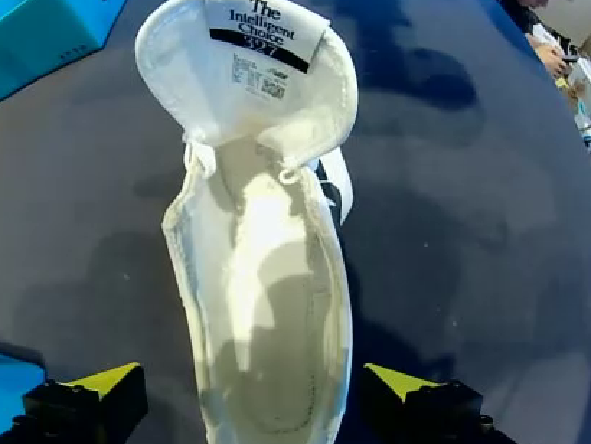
camera depth of pixel [179, 61]: 9 cm
camera depth of pixel [361, 71]: 28 cm
camera depth of pixel [410, 199]: 23 cm
camera depth of pixel [120, 291]: 21 cm
camera depth of pixel [94, 276]: 22 cm
